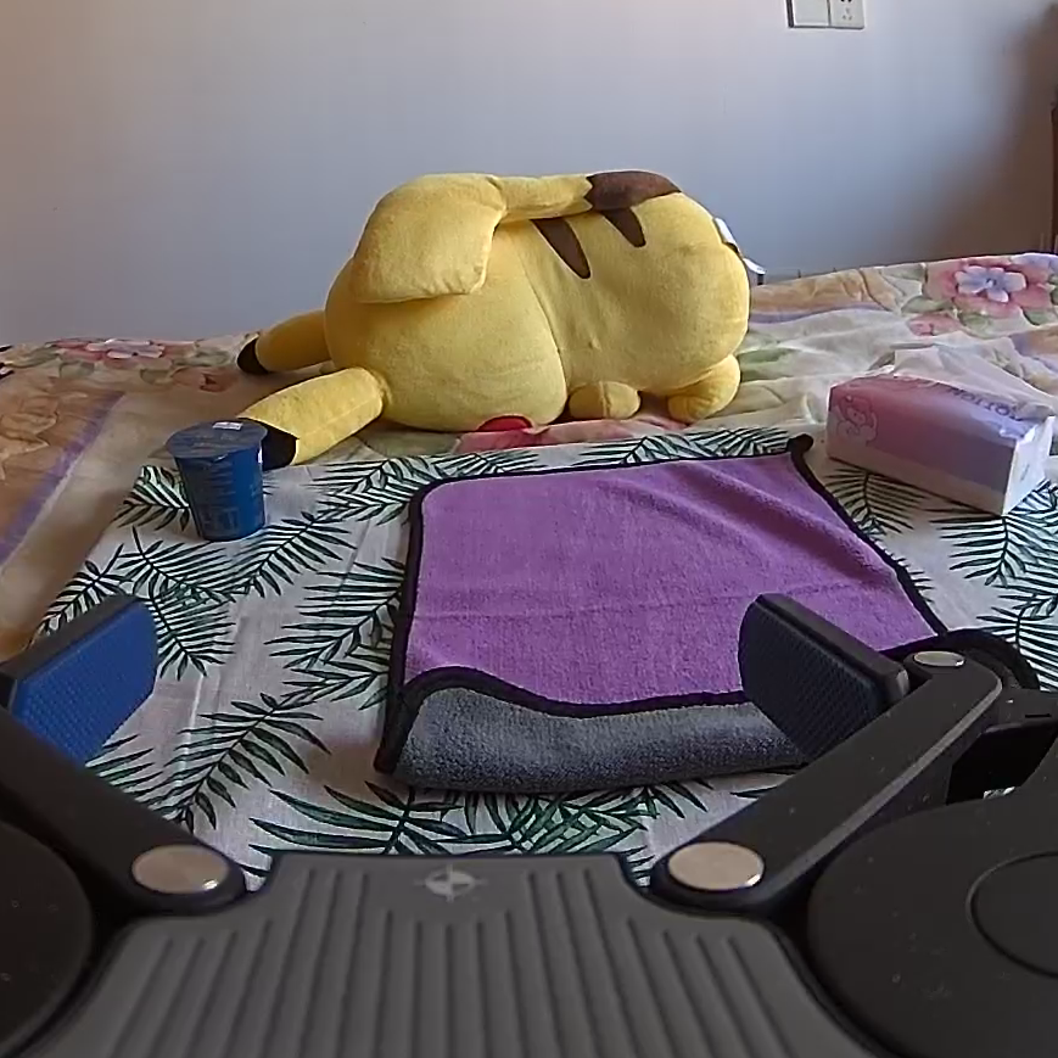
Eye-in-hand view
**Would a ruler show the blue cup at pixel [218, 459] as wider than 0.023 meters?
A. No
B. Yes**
B. Yes

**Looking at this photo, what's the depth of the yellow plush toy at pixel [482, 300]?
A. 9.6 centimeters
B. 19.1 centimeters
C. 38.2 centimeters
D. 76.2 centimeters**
D. 76.2 centimeters

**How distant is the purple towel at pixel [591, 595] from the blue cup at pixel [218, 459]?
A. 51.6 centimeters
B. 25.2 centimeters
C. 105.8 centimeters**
B. 25.2 centimeters

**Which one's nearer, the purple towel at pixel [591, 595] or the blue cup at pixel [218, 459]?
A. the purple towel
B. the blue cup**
A. the purple towel

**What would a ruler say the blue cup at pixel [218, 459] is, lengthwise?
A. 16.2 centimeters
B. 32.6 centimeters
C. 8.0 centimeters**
C. 8.0 centimeters

